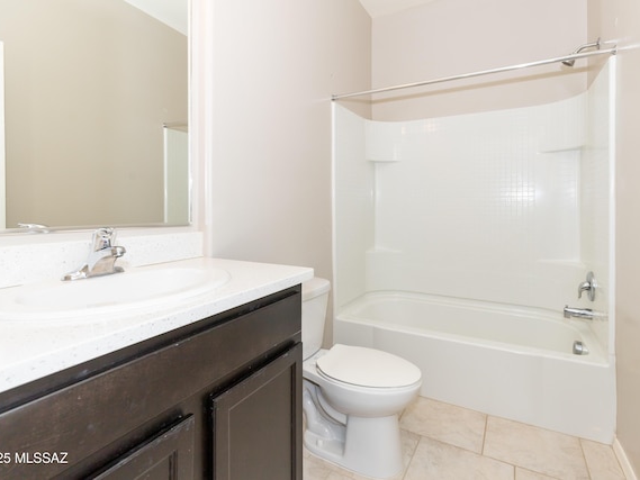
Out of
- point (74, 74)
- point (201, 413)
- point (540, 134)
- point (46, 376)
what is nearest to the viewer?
point (46, 376)

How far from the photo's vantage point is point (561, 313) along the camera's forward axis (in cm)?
212

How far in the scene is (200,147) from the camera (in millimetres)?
1295

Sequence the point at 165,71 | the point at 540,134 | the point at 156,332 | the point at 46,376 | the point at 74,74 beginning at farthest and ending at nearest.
the point at 540,134, the point at 165,71, the point at 74,74, the point at 156,332, the point at 46,376

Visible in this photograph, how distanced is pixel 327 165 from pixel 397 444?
5.12ft

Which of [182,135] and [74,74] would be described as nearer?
[74,74]

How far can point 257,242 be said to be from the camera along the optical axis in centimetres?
154

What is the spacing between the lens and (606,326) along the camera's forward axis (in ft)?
5.20

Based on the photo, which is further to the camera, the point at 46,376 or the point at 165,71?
the point at 165,71

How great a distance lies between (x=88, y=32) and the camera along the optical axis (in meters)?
1.06

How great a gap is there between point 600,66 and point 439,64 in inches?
43.2

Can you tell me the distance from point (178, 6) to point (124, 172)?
2.15ft

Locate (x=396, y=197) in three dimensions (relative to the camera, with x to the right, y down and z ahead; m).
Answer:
(0.63, -0.35, 2.72)

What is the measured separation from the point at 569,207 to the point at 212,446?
248cm

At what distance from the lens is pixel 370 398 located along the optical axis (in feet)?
4.23

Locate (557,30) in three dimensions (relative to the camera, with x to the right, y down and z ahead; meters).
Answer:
(1.61, -1.42, 2.21)

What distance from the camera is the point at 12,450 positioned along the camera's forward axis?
1.36 feet

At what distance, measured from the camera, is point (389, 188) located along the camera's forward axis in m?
2.74

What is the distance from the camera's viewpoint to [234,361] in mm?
745

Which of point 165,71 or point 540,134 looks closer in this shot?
point 165,71

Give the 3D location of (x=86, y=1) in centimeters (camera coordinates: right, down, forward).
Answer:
(-72, -73, 105)

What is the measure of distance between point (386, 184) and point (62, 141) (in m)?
2.20

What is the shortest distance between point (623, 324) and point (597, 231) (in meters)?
0.55
